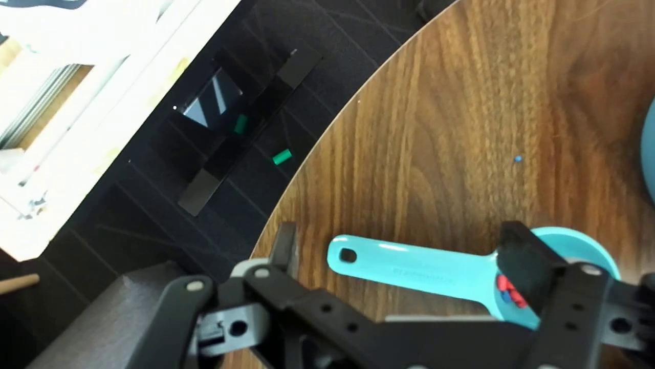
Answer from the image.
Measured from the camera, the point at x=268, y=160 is 118.2 cm away.
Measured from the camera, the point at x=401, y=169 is 21.9 cm away.
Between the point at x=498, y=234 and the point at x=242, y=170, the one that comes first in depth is the point at x=498, y=234.
